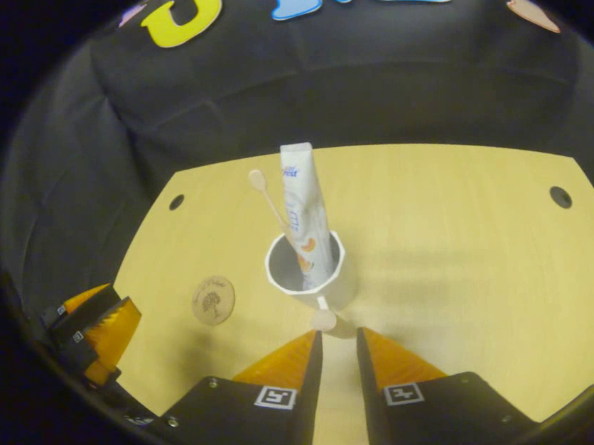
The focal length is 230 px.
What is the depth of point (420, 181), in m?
0.347
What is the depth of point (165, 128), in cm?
57.2
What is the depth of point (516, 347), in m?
0.171
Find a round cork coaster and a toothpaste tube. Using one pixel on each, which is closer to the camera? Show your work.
Round cork coaster: pixel (214, 292), depth ≈ 31.7 cm
Toothpaste tube: pixel (306, 218), depth ≈ 16.1 cm
Comparison: 16.1 < 31.7
Closer to the camera: toothpaste tube
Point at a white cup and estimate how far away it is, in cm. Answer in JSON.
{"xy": [281, 272], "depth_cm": 21.8}
